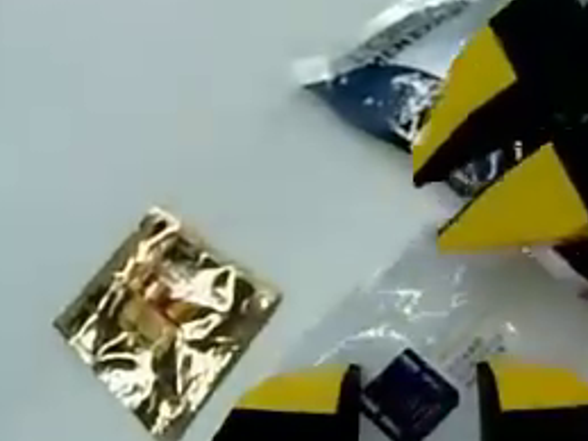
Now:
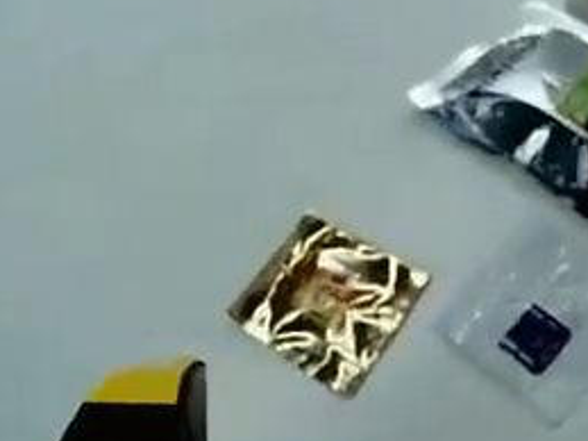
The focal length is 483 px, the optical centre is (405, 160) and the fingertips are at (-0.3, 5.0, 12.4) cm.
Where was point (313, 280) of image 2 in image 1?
[145, 292]
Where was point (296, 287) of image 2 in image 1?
[127, 300]
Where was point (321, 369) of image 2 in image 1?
[142, 405]
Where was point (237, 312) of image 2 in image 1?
[64, 326]
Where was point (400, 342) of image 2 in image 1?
[234, 380]
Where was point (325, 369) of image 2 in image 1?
[146, 406]
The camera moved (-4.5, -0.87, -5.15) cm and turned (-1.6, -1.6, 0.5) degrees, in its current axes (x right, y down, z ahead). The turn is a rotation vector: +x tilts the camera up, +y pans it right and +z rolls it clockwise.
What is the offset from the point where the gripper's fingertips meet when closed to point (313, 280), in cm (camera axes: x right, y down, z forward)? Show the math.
Match in image 1: (145, 292)
Lens distortion: too large to triangulate
Depth ~ 19.7 cm
Right of the camera ~ -3.9 cm
Down from the camera ~ 5.1 cm
From the fingertips = (right, down, depth) - fingertips = (-3.9, 5.1, 19.7) - (-0.3, 5.0, 12.4) = (-3.6, 0.1, 7.3) cm
Between the fingers? no
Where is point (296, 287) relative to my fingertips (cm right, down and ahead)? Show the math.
Match in image 1: (127, 300)
Lens distortion: too large to triangulate
Depth ~ 19.6 cm
Right of the camera ~ -4.6 cm
Down from the camera ~ 5.4 cm
From the fingertips = (right, down, depth) - fingertips = (-4.6, 5.4, 19.6) - (-0.3, 5.0, 12.4) = (-4.3, 0.4, 7.2) cm
Between the fingers? no
